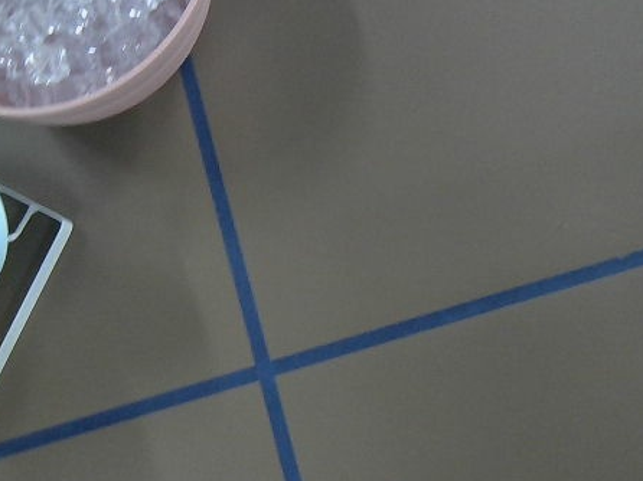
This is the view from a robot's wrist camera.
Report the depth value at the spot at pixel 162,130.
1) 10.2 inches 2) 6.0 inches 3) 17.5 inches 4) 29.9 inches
3) 17.5 inches
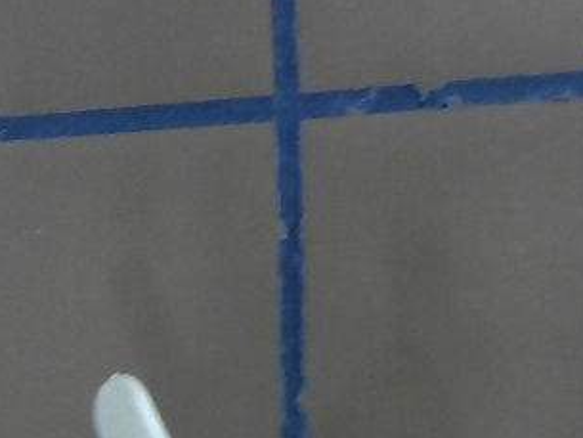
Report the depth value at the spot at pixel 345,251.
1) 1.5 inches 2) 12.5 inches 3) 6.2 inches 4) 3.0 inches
2) 12.5 inches
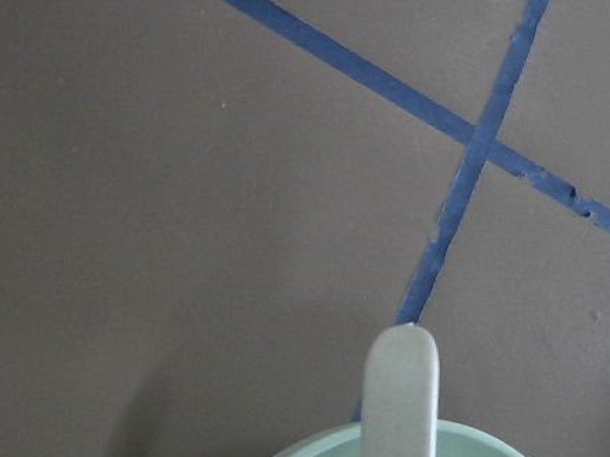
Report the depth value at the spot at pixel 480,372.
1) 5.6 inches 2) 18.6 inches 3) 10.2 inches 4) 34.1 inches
3) 10.2 inches
